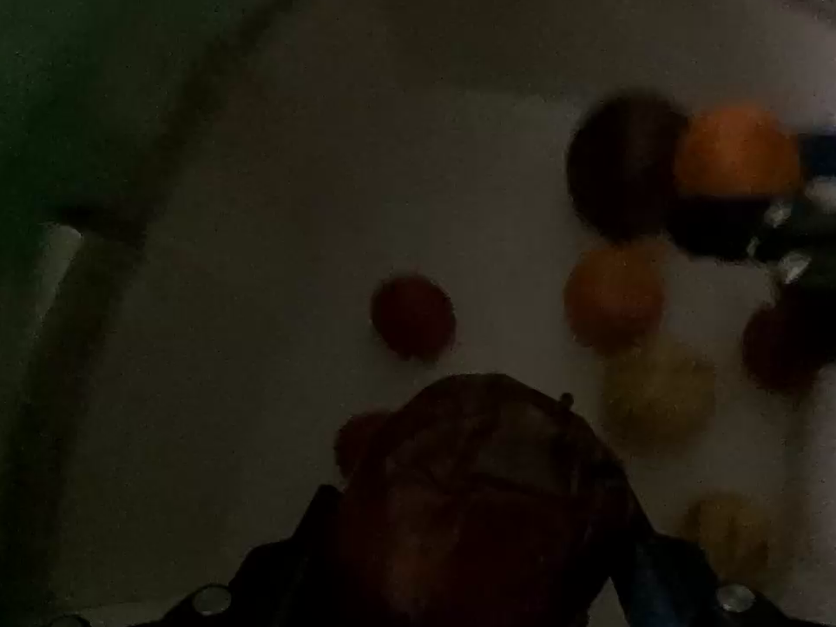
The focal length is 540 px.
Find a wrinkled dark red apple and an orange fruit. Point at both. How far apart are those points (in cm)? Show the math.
Wrinkled dark red apple: at (479, 531), depth ≈ 8.1 cm
Orange fruit: at (614, 296), depth ≈ 20.0 cm
Gap in the image plane ≈ 7.4 cm
Depth gap = 20.0 - 8.1 = 11.9 cm
Distance = sqrt(gap in the image plane^2 + depth gap^2) = sqrt(7.4^2 + 11.9^2) = 14.0 cm
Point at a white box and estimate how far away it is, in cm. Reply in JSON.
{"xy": [271, 209], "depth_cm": 19.5}
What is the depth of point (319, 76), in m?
0.20
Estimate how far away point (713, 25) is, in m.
0.19
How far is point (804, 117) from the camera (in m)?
0.21
